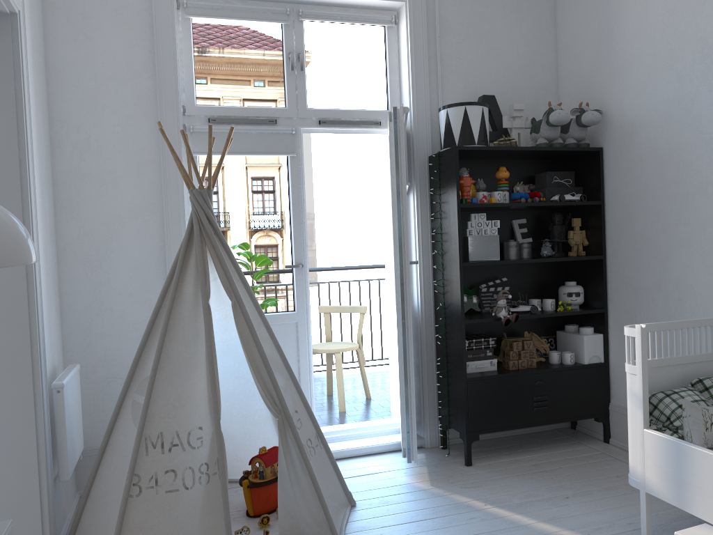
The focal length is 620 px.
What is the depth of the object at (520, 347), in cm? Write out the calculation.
Edges: (500, 347), (549, 348)
Actual size ≈ 28.3 cm
Apparent size = √((549 - 500)² + (348 - 347)²) = 49 px
Distance from the camera = focal length × actual size / apparent size = 620 × 28.3 / 49 = 358.1 cm
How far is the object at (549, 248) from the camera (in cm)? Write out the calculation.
Edges: (518, 249), (570, 247)
Actual size ≈ 29.9 cm
Apparent size = √((570 - 518)² + (249 - 247)²) = 52 px
Distance from the camera = focal length × actual size / apparent size = 620 × 29.9 / 52 = 356.5 cm
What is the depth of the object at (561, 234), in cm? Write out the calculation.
Edges: (561, 213), (555, 256)
Actual size ≈ 25.6 cm
Apparent size = √((561 - 555)² + (256 - 213)²) = 43 px
Distance from the camera = focal length × actual size / apparent size = 620 × 25.6 / 43 = 369.1 cm
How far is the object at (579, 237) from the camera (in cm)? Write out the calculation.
Edges: (577, 217), (578, 256)
Actual size ≈ 22.1 cm
Apparent size = √((578 - 577)² + (256 - 217)²) = 39 px
Distance from the camera = focal length × actual size / apparent size = 620 × 22.1 / 39 = 351.3 cm
